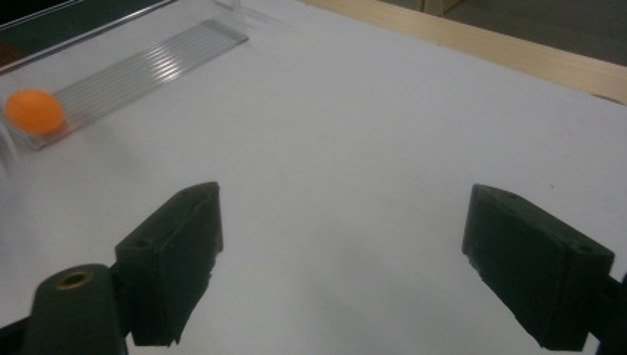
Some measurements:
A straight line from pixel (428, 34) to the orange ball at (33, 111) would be 42.2 centimetres long.
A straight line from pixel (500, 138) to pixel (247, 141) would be 20.5 centimetres long.
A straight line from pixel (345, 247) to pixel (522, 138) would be 16.7 centimetres long.
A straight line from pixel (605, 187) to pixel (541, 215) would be 19.7 centimetres long.
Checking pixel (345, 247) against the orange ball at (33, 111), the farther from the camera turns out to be the orange ball at (33, 111).
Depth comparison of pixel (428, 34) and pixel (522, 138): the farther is pixel (428, 34).
